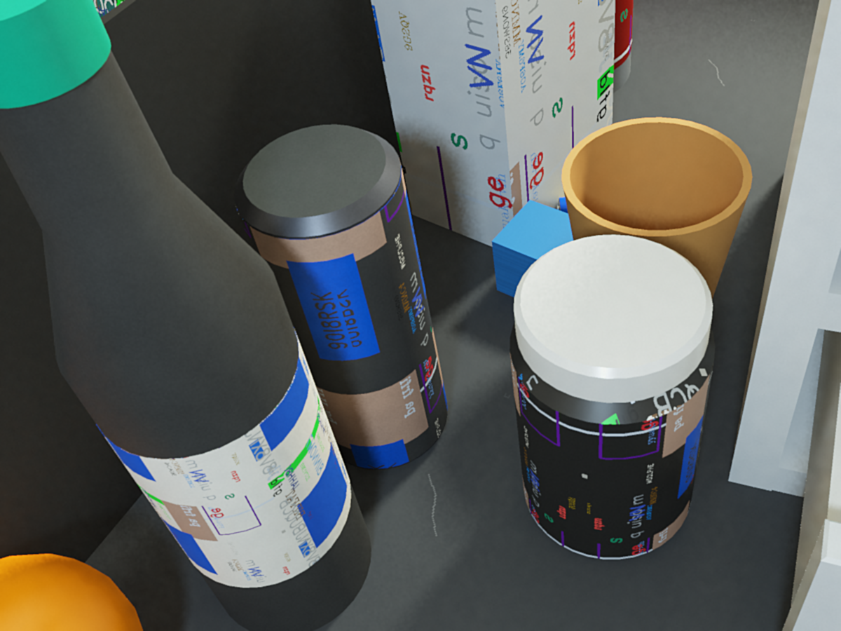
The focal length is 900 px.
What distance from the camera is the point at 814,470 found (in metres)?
0.293

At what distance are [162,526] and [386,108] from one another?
0.222m

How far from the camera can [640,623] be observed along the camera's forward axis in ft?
0.999

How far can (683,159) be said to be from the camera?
1.170 ft

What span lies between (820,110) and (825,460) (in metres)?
0.112

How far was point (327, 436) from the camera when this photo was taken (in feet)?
0.917

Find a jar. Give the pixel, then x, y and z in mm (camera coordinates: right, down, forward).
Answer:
(611, 391), at (53, 21, 248)

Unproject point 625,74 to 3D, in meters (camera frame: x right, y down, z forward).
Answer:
(0.116, -0.136, 0.508)

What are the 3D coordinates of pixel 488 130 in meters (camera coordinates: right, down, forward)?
(0.029, -0.079, 0.382)

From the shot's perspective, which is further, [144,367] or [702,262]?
[702,262]

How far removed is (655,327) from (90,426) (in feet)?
0.679

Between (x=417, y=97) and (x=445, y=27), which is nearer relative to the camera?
(x=445, y=27)

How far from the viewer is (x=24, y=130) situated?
0.176 metres

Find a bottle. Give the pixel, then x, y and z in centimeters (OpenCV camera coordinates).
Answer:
(176, 334), at (-5.7, 0.5, 21.1)

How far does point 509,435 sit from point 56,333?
7.65 inches

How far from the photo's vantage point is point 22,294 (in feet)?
0.941

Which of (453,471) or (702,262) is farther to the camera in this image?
(453,471)

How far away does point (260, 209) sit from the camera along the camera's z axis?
268mm

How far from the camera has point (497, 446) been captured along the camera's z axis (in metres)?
0.360
